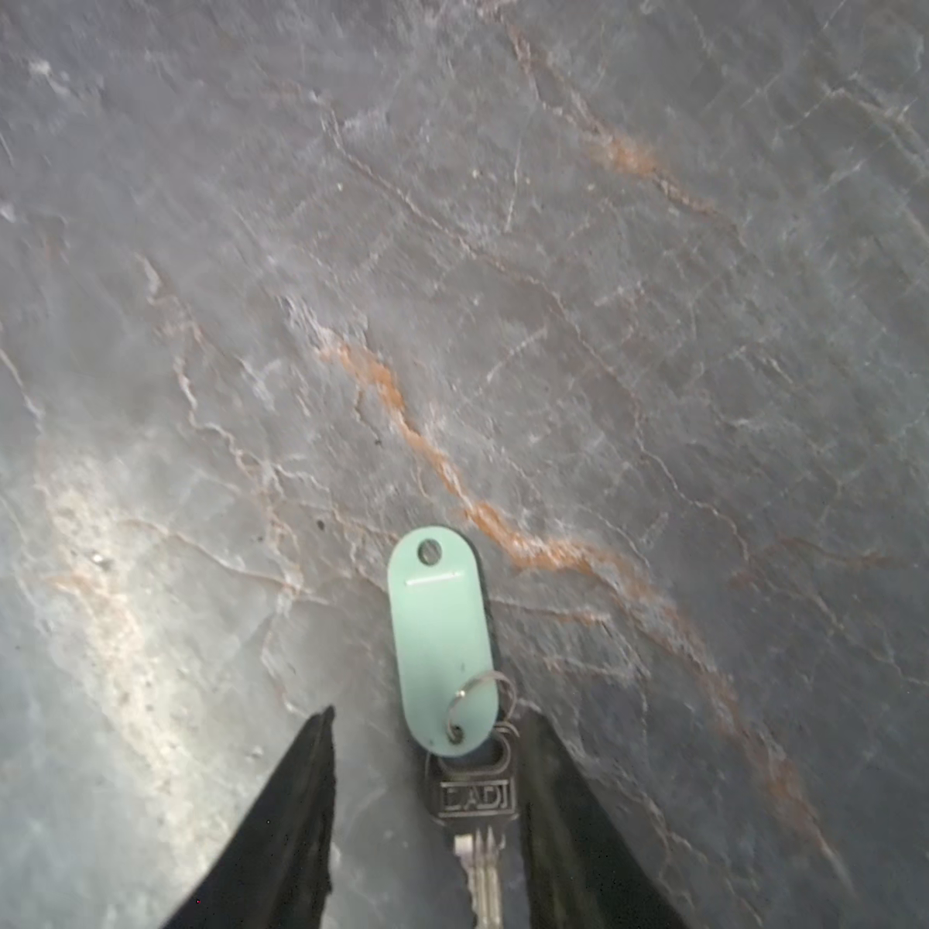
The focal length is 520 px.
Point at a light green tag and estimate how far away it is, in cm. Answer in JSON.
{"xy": [440, 630], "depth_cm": 12.4}
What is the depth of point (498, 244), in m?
0.149
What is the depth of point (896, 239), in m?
0.158
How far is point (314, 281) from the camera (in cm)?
14.4
